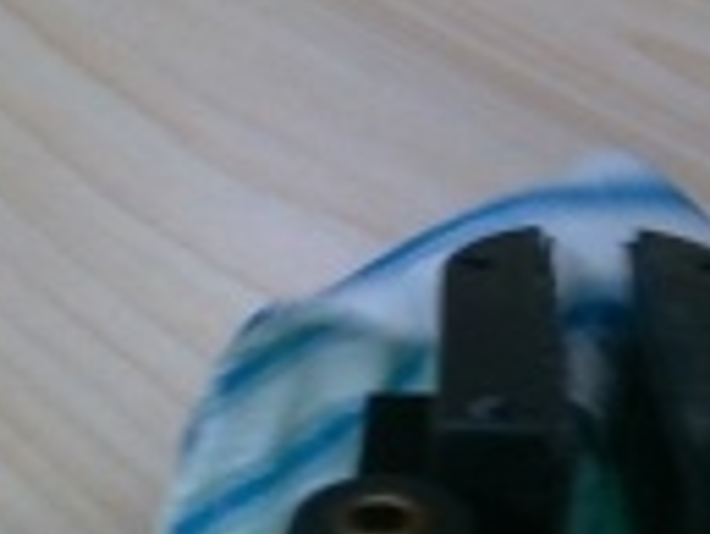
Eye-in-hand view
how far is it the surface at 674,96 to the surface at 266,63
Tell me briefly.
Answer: My estimate is 6.7 cm.
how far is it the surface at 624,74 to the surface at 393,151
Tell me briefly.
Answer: My estimate is 3.9 cm.
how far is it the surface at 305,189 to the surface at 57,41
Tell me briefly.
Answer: My estimate is 5.6 cm.
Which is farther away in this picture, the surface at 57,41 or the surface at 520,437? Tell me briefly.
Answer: The surface at 57,41 is deeper.
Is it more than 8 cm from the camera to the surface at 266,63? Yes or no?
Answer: Yes.
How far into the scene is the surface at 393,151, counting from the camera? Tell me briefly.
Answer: I'd say 18.6 cm.
